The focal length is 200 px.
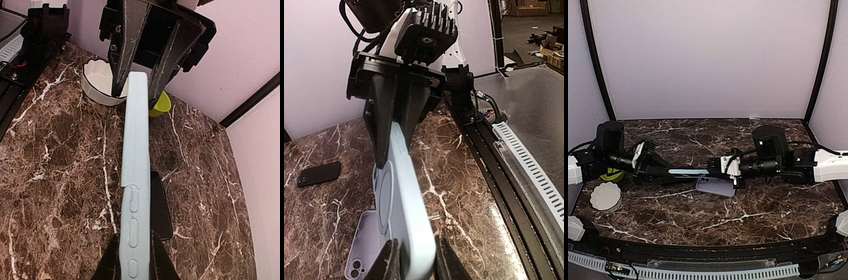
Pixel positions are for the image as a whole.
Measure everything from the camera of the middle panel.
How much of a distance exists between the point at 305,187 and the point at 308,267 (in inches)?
9.81

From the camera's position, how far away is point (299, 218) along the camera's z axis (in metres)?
0.405

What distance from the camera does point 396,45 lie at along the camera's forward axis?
0.471 feet

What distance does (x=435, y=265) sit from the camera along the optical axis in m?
0.077

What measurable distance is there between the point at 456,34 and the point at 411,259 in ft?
0.439

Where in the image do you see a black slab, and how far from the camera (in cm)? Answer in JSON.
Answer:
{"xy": [318, 173], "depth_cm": 51.9}

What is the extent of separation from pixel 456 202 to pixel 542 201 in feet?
0.553

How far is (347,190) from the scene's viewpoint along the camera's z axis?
1.493ft

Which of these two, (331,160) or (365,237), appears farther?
(331,160)

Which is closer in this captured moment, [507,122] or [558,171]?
[558,171]

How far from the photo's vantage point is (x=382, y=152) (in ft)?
0.519

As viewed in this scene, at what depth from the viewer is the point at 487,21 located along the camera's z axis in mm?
664

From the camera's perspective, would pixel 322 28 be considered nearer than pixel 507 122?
No

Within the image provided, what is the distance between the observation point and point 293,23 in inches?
21.21

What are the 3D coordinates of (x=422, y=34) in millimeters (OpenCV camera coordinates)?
(0, -70, 121)

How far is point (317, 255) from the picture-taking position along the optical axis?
1.058 ft

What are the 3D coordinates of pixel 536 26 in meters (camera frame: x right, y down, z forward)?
(2.908, -2.872, 4.006)

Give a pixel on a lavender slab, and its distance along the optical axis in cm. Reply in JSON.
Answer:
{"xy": [362, 251], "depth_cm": 31.9}

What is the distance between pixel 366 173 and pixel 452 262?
452mm
